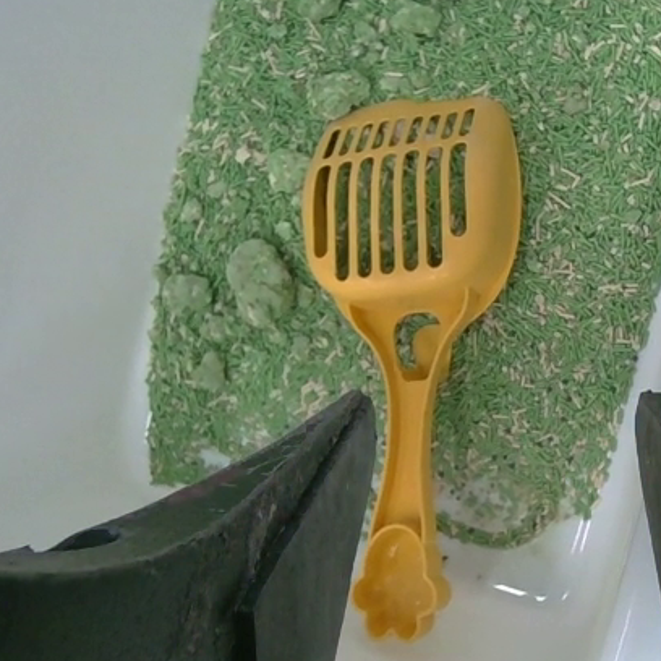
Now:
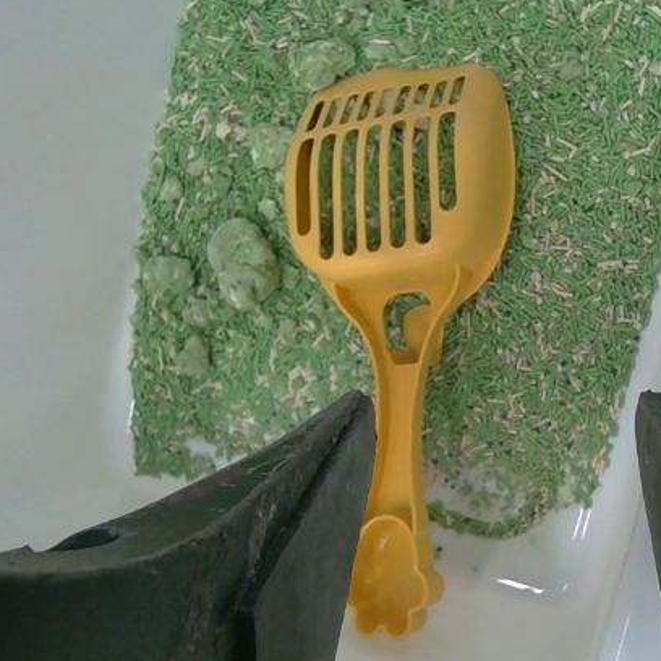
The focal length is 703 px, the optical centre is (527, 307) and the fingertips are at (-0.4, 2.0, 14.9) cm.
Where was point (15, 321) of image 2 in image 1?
[42, 335]
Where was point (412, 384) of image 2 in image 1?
[421, 400]
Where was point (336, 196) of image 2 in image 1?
[350, 220]
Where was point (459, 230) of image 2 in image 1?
[468, 254]
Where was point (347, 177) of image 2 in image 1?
[361, 202]
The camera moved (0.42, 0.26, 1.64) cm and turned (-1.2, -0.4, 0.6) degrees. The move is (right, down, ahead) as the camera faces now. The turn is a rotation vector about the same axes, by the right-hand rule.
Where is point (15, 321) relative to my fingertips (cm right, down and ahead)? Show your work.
In image 1: (42, 335)
Lens distortion: small
Without the rotation = (42, 335) rotated by (1.2, 0.4, -0.6) degrees = (50, 325)
Disparity in x = 50 - 15 = 35 px
Pixels from centre = 50 - 527 = -477 px
Depth = (focal length * move right - pixels from centre * move ahead) / disparity = (703 * 0.42 - (-477) * 1.64) / 35 = (295.26 - (-782.28)) / 35 = 1077.54 / 35 = 30.8 cm
Right of the camera: about -22.7 cm
Down from the camera: about 0.6 cm
From the fingertips = (right, down, depth) - fingertips = (-22.7, 0.6, 30.8) - (-0.4, 2.0, 14.9) = (-22.3, -1.4, 15.9) cm
Is that point where the fingertips would close? no
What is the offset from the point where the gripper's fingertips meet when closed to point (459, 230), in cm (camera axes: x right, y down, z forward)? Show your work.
In image 1: (468, 254)
Lens distortion: small, but the point shifts too little to triangulate reliably
Estimated depth: about 27.4 cm
Right of the camera = (x - centre x) * depth / focal length = (459 - 527) * 27.4 / 703 = -2.7 cm
Down from the camera = (y - centre y) * depth / focal length = (230 - 307) * 27.4 / 703 = -3.0 cm
From the fingertips = (right, down, depth) - fingertips = (-2.7, -3.0, 27.4) - (-0.4, 2.0, 14.9) = (-2.3, -5.0, 12.5) cm
Is that point where the fingertips would close? no
